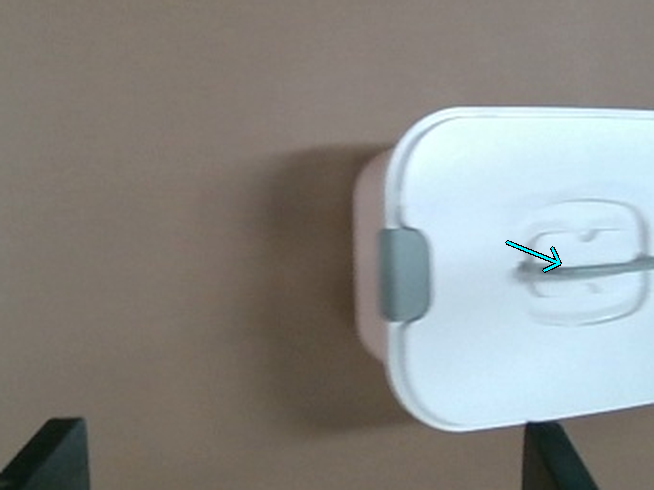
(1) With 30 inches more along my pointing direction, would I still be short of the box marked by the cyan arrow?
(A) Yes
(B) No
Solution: B
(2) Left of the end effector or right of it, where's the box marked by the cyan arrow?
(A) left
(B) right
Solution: B
